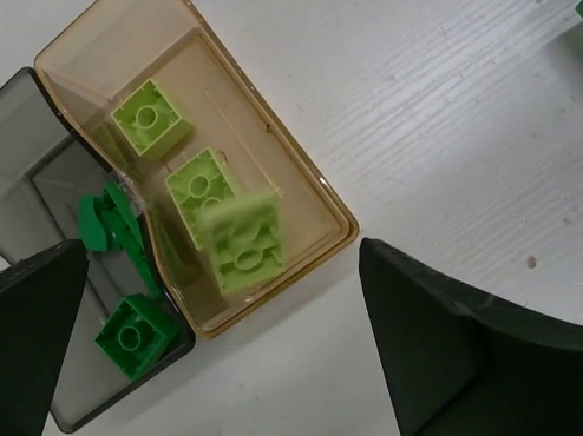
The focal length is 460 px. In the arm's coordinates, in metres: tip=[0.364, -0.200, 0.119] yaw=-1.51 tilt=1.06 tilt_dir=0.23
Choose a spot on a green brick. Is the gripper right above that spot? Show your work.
Green brick: pixel (148, 118)
Spot straight below the gripper: (272, 253)
Error right in the image ≈ -0.070 m
Error up in the image ≈ 0.075 m
Image right, in the arm's axes = (cos(yaw), sin(yaw)) = (cos(-1.51), sin(-1.51)) = (0.061, -0.998)
Image up, in the arm's axes = (-sin(yaw), cos(yaw)) = (0.998, 0.061)
Move = error right × image right + error up × image up = -0.070 × (0.061, -0.998) + 0.075 × (0.998, 0.061) = (0.071, 0.074) m
Target = tip + move = (0.364, -0.200) + (0.071, 0.074) = (0.435, -0.126) m
Length of the move = √(0.071² + 0.074²) = 0.103 m
Lined up (within 0.02 m)? 0.103 ≥ 0.02, so no
